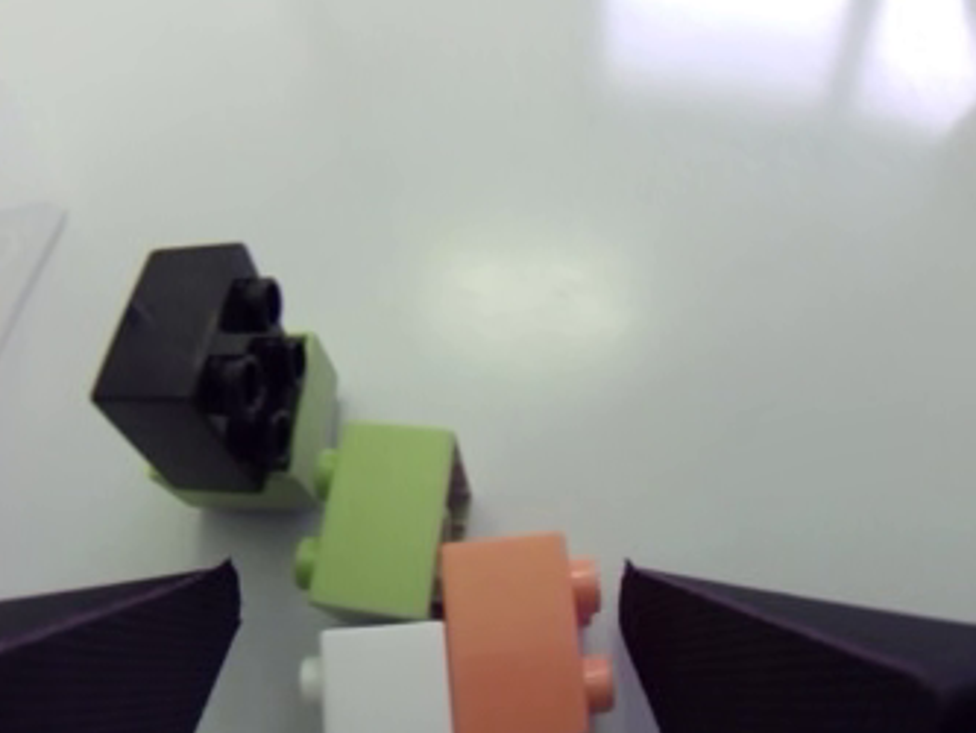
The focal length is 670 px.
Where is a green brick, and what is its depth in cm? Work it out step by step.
Location: (385, 514)
Opposite edges: (357, 614), (404, 426)
Size in pixels = √((404 − 357)² + (614 − 426)²) = 194 px
Actual size ≈ 3.1 cm
Depth = focal length × actual size ÷ size in pixels = 670 × 3.1 ÷ 194 = 10.7 cm
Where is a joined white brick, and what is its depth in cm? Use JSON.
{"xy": [391, 731], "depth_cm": 8.8}
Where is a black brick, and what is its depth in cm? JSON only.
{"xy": [206, 367], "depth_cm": 9.4}
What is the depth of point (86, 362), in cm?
16.7
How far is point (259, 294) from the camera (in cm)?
10.5
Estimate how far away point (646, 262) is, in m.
0.154
